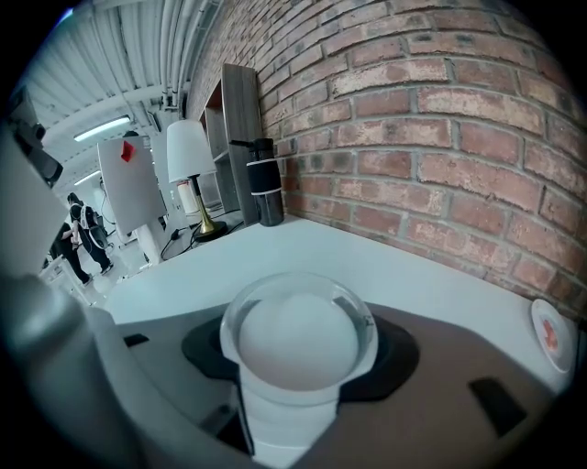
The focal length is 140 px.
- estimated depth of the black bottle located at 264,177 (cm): 34.8
